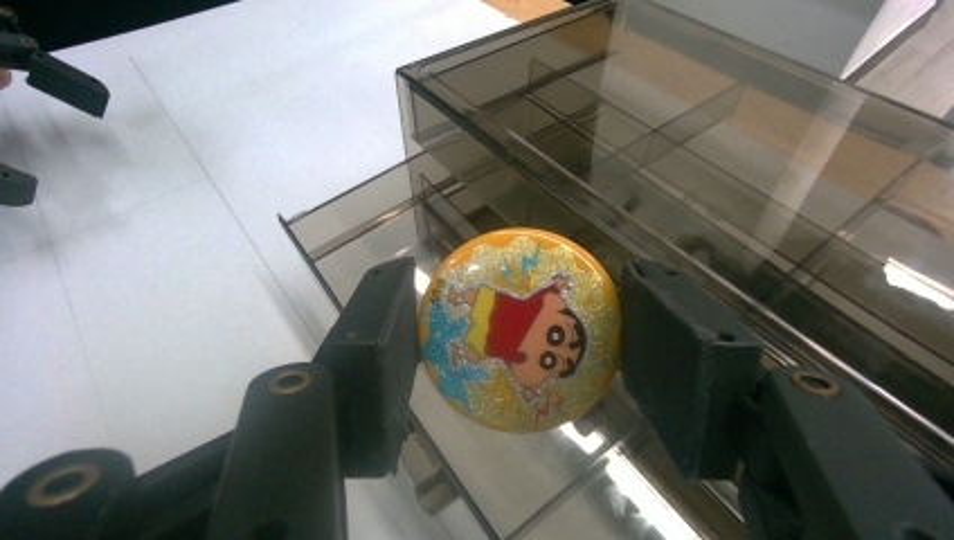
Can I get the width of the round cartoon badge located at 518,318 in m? 0.037
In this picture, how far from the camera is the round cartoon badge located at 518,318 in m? 0.088
